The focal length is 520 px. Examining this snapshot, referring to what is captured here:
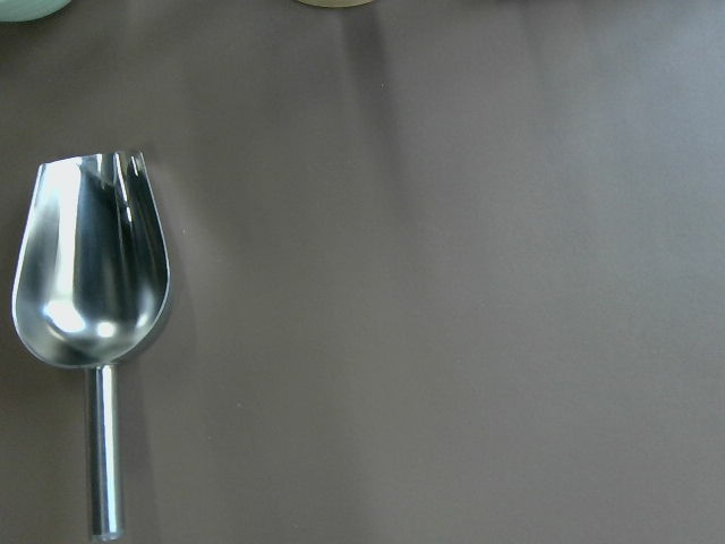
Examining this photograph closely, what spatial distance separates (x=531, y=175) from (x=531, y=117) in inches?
1.56

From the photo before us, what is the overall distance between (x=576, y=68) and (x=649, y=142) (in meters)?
0.070

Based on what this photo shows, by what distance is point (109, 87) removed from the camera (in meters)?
0.365

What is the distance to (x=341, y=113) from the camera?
1.174 feet

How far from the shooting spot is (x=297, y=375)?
34.3cm

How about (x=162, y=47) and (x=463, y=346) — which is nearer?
(x=463, y=346)

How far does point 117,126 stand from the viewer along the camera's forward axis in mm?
362

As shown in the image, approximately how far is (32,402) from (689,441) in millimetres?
428

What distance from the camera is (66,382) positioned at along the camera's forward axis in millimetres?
348

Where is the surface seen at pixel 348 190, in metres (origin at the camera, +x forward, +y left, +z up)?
(0.353, 0.010, 0.053)

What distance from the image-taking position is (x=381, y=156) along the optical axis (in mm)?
354

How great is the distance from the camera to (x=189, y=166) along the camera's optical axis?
1.176ft

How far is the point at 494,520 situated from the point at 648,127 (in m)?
0.276

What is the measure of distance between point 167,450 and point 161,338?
73mm

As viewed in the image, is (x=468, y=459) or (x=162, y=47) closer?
(x=468, y=459)

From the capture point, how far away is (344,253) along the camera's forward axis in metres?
0.349

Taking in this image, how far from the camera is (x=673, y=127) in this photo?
1.144 ft

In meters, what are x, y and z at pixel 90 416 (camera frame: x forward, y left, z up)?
(0.333, 0.175, -0.093)

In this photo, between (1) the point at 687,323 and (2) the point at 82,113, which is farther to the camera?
(2) the point at 82,113

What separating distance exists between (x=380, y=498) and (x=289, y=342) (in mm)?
115

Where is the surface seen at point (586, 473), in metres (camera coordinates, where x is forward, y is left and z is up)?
(0.331, -0.141, -0.128)
